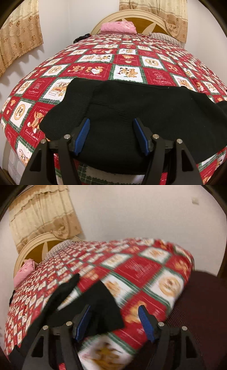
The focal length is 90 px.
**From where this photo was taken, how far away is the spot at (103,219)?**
Relative to the camera, the spot at (103,219) sits at a depth of 149.0 centimeters.

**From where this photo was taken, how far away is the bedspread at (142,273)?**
Relative to the camera, the bedspread at (142,273) sits at a depth of 20.3 centimeters.

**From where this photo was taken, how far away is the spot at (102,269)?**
Relative to the camera, the spot at (102,269) sits at a depth of 26.2 centimeters.

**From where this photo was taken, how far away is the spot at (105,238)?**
Relative to the camera, the spot at (105,238) sits at a depth of 179.9 centimeters.

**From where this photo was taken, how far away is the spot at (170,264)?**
Relative to the camera, the spot at (170,264) sits at a depth of 20.3 centimeters.

